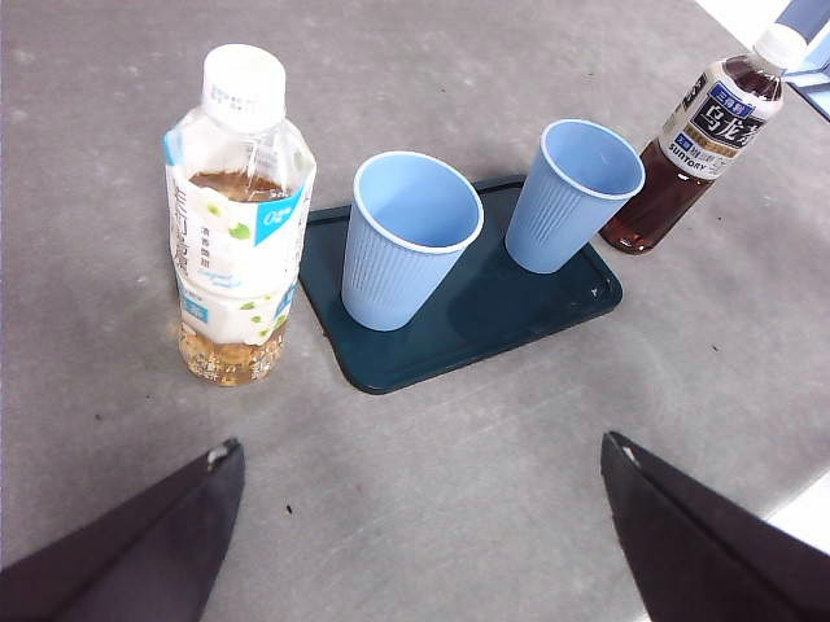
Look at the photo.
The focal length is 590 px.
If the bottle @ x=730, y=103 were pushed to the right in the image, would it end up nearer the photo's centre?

no

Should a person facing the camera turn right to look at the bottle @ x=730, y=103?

no

